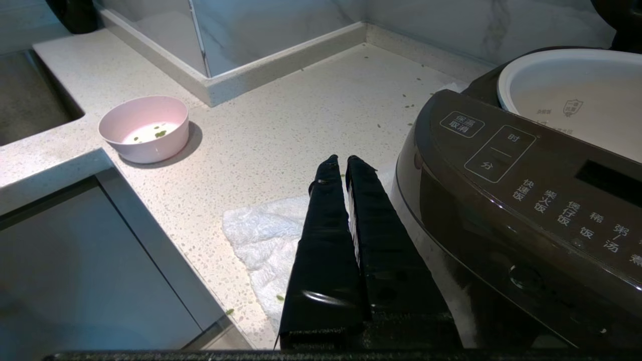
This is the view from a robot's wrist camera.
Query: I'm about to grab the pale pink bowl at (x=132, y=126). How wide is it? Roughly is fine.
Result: 11 centimetres.
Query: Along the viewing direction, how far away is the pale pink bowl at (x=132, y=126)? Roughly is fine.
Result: 49 centimetres.
